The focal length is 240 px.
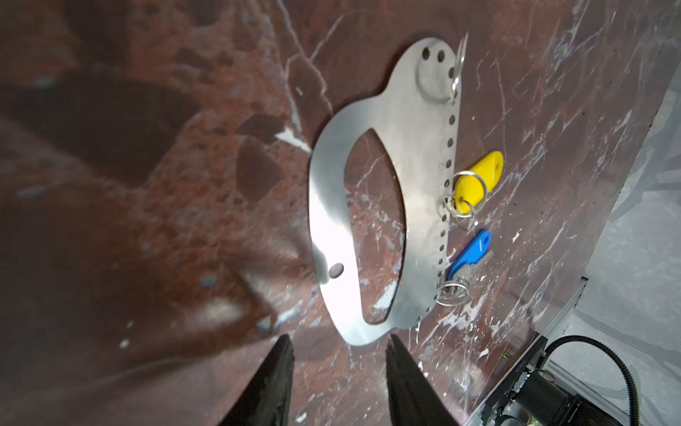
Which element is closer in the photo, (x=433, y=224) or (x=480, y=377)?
(x=433, y=224)

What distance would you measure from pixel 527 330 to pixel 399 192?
0.434m

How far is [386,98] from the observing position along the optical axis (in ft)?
0.293

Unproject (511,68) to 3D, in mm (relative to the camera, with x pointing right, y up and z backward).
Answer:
(93, 72, -129)

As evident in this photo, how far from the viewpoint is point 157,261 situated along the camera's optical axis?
0.068 m

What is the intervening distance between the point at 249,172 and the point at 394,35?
68mm

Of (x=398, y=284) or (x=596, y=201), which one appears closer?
(x=398, y=284)

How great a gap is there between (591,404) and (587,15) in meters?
0.499

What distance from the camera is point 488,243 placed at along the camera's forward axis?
18.3 cm

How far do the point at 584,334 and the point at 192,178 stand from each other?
911mm

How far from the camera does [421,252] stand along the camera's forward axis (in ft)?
0.448

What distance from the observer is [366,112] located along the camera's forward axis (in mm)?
87

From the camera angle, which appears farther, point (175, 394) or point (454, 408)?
point (454, 408)

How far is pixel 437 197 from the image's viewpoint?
12.7cm

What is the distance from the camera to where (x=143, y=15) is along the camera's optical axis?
0.167 ft

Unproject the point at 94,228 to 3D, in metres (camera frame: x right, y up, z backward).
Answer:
(-0.060, -0.004, -0.058)

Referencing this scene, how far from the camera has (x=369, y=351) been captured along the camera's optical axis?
14.6 cm

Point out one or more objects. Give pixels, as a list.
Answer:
- flat grey D-shaped metal keyring [424, 166]
